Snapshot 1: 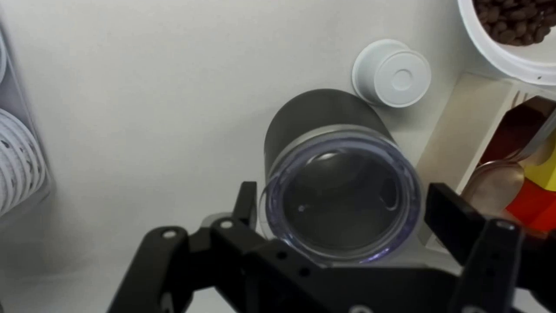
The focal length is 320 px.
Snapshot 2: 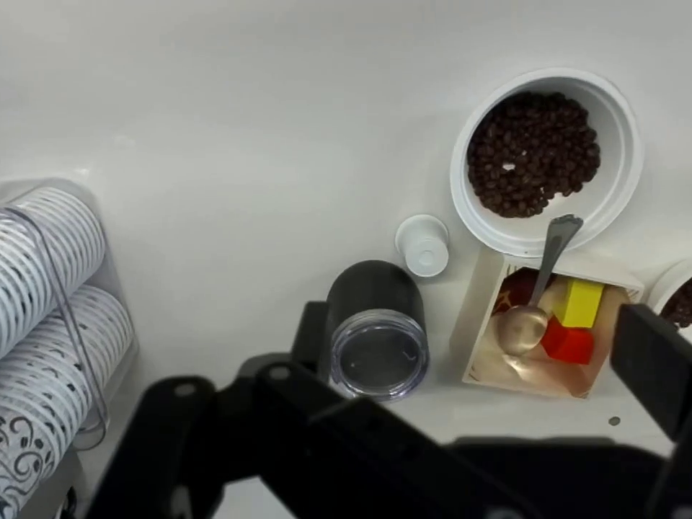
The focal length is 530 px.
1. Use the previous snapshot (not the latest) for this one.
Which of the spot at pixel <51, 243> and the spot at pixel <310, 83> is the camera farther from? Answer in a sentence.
Of the spot at pixel <51, 243> and the spot at pixel <310, 83>, the one with the larger depth is the spot at pixel <51, 243>.
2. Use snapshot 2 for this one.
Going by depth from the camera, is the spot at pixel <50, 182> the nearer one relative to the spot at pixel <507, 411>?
yes
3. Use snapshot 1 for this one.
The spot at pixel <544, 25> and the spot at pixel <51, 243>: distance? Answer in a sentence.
The vector from the spot at pixel <544, 25> to the spot at pixel <51, 243> has a length of 464 millimeters.
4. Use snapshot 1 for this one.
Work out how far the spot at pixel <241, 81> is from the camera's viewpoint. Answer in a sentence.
Along the camera's viewing axis, the spot at pixel <241, 81> is 255 millimeters out.
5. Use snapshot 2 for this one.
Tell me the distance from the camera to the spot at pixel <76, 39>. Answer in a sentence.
The spot at pixel <76, 39> appears at a camera distance of 422 millimeters.
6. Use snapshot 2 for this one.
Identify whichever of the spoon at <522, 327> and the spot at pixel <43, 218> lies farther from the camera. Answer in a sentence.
Between the spoon at <522, 327> and the spot at pixel <43, 218>, the more distant from the lens is the spoon at <522, 327>.
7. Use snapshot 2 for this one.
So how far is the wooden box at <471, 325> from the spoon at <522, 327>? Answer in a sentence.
A straight line from the wooden box at <471, 325> to the spoon at <522, 327> would be 63 millimeters long.
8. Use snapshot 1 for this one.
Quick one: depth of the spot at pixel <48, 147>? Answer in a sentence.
From the lens, the spot at pixel <48, 147> is about 278 millimeters away.
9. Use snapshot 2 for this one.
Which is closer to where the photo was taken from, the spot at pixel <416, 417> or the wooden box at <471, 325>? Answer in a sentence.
Of the two, the spot at pixel <416, 417> and the wooden box at <471, 325>, the one nearest the camera is the wooden box at <471, 325>.
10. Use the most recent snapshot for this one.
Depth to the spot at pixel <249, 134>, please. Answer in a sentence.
The spot at pixel <249, 134> has a depth from the camera of 454 millimeters.
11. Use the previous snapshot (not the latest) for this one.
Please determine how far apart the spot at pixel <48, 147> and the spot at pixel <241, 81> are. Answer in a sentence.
The estimated distance from the spot at pixel <241, 81> to the spot at pixel <48, 147> is 179 millimeters.
